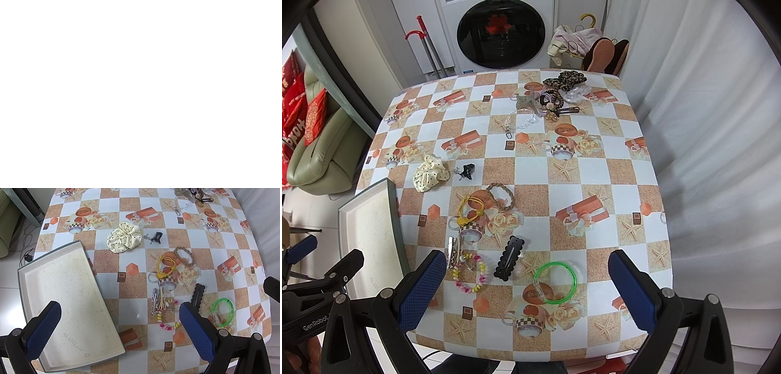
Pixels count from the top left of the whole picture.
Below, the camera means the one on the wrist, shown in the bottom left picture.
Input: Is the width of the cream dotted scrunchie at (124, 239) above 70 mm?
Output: Yes
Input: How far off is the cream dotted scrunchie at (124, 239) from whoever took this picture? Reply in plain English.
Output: I'd say 359 mm.
